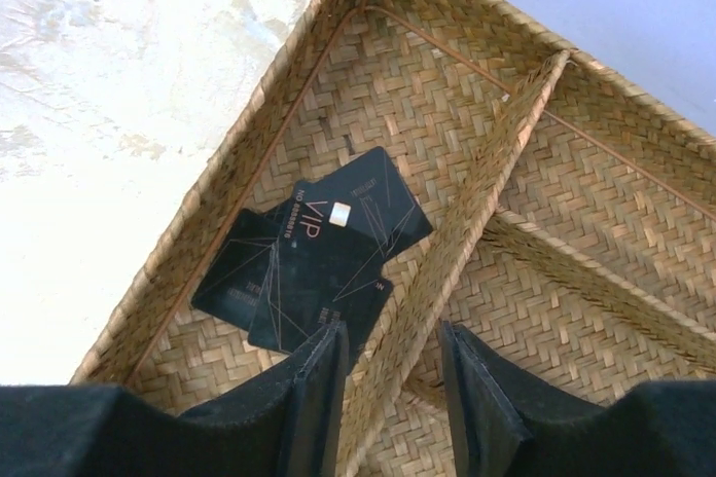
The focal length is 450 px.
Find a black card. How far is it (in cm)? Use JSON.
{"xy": [230, 286], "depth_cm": 21.7}
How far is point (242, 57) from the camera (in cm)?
23.0
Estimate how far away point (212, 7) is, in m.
0.23
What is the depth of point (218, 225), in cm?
20.7
